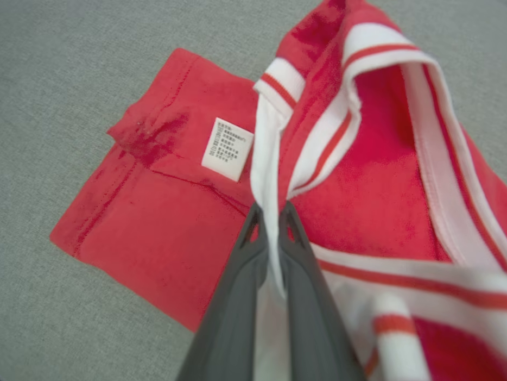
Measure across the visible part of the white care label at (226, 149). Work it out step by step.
Real span ≈ 3.1 cm
Edge pixels: (219, 173), (235, 125)
Span in the image = sqrt((235 - 219)^2 + (173 - 125)^2) = 51 px
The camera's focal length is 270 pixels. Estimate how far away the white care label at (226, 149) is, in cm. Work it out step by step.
Distance = focal length * real span / span in the image = 270 * 3.1 / 51 = 16.4 cm
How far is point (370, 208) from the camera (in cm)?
16.4
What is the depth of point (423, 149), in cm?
16.3
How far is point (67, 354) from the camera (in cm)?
15.8
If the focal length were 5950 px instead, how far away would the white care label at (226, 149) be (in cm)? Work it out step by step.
Distance = focal length * real span / span in the image = 5950 * 3.1 / 51 = 361.7 cm
